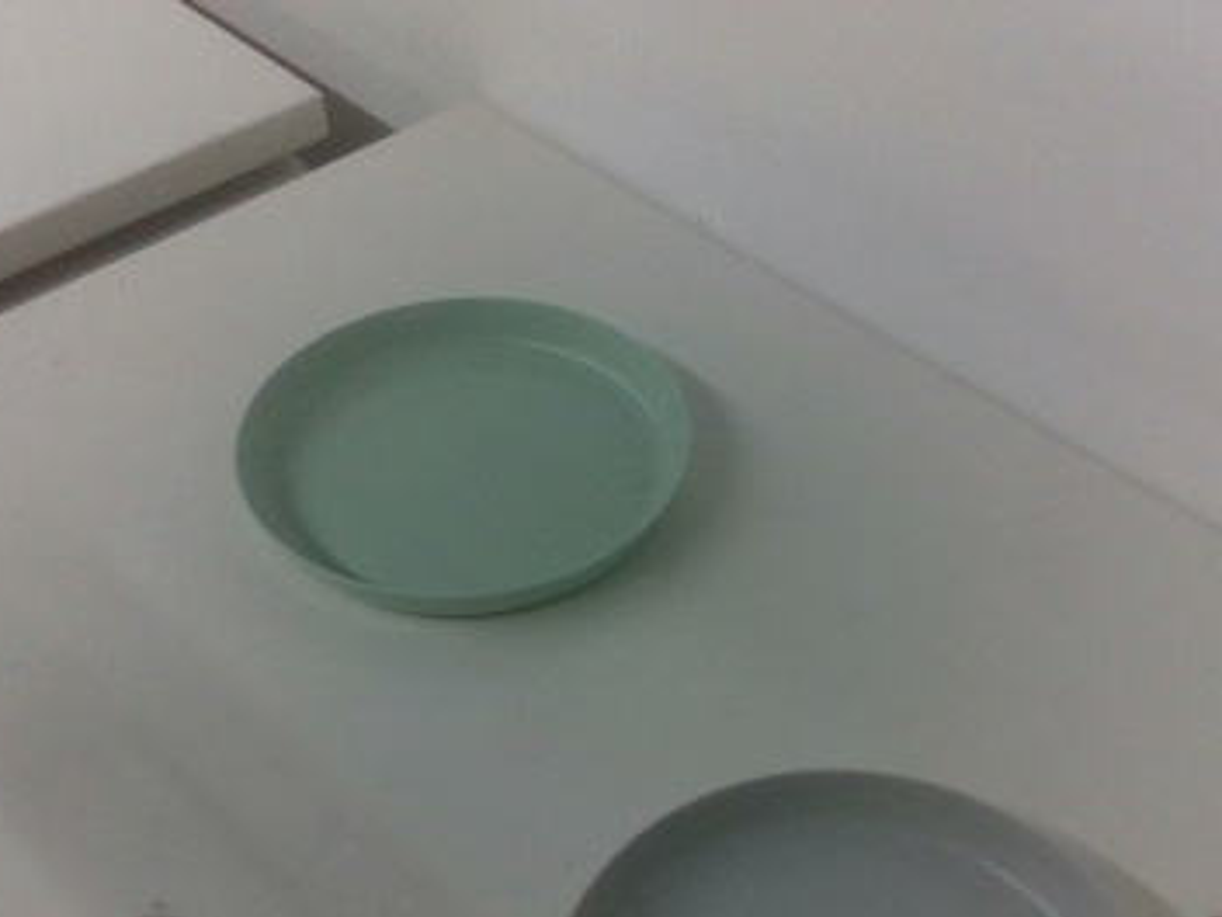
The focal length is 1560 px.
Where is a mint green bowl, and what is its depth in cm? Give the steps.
Position in the image: (463, 439)
Opposite edges: (237, 456), (689, 456)
Apparent span = 689 - 237 = 452 px
Real span ~ 18.7 cm
Depth = focal length * real span / apparent span = 1560 * 18.7 / 452 = 64.5 cm
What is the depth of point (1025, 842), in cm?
52.0
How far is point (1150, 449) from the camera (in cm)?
63.5
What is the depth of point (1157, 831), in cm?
54.3
